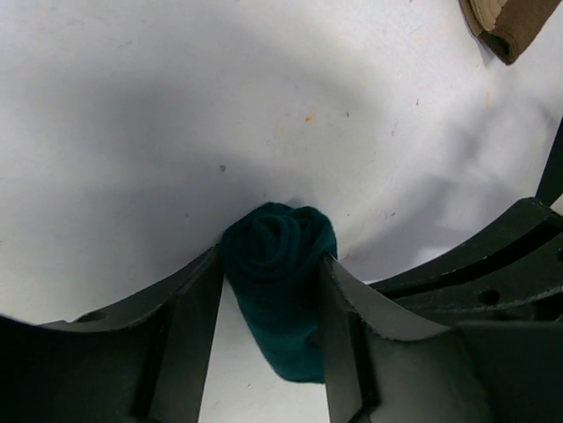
How far are the fingers' ends from the dark teal fabric sock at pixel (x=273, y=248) in millimetres? Use a full sentence.
Answer:
The gap between the jaw tips and the dark teal fabric sock is about 8 mm.
